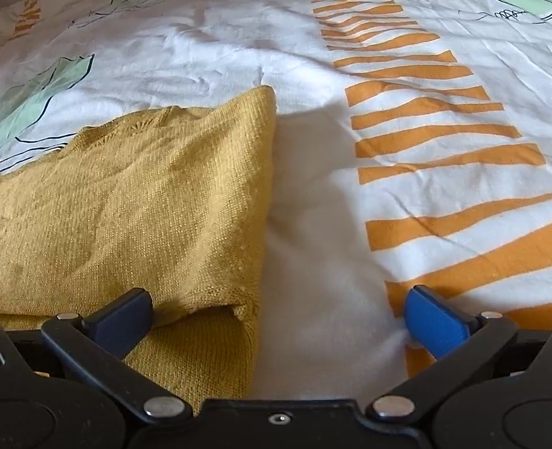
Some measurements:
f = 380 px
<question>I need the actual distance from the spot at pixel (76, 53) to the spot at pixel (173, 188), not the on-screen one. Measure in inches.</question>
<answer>18.6</answer>
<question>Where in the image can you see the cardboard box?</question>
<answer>Not found</answer>
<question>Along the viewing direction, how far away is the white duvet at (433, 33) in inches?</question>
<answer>11.6</answer>
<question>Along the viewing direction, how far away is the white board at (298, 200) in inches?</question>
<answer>No white board visible</answer>
